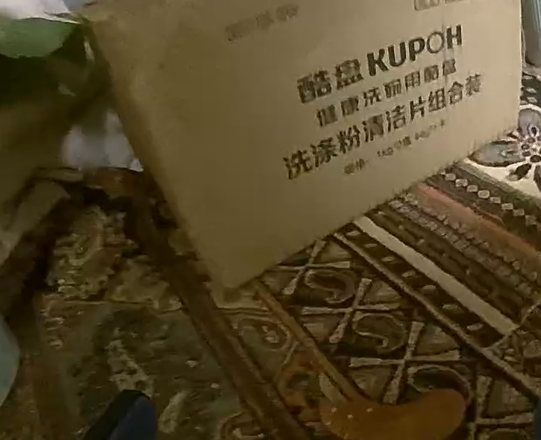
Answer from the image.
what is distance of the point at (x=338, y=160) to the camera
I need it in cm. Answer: approx. 22.8 cm
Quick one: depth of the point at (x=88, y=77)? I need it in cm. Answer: approx. 31.7 cm
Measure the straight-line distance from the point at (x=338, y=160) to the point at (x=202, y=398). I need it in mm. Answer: approx. 130 mm
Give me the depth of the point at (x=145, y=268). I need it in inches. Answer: approx. 10.9 in
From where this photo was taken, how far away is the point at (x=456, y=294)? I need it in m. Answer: approx. 0.196 m
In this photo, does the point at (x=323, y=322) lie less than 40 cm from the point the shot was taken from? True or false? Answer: true
